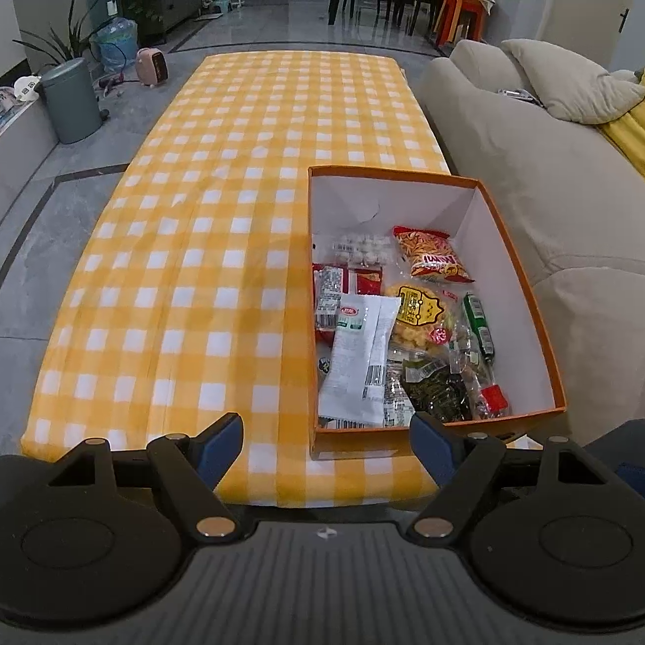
Should a planner that only sees the right half of the picture be able to grasp the grey bin near 72,103?
no
Does the left side of the frame lie nearer to the red-printed snack bag near 430,256 than the right side does?
no
Taking min over x of the image's centre point and the red-printed snack bag near 430,256, which would be picked, the object or the centre?
the centre
